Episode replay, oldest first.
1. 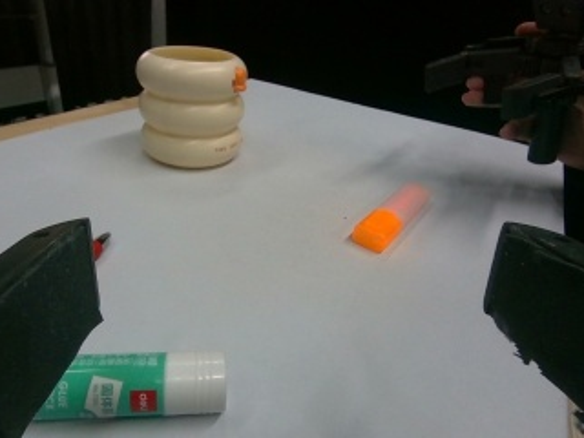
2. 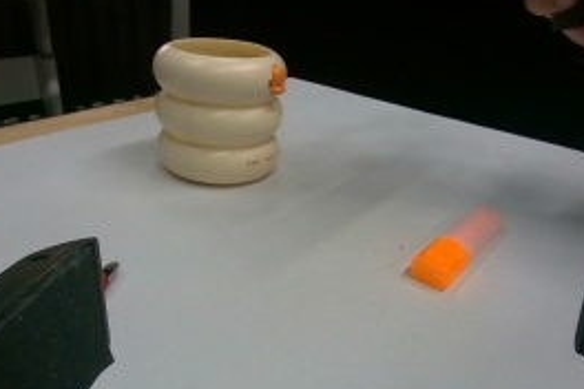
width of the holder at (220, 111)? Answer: 9.9 centimeters
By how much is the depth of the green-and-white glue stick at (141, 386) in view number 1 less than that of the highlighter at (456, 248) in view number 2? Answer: 14.9 centimeters
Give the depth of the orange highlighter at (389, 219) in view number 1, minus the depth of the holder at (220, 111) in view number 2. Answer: -5.4 centimeters
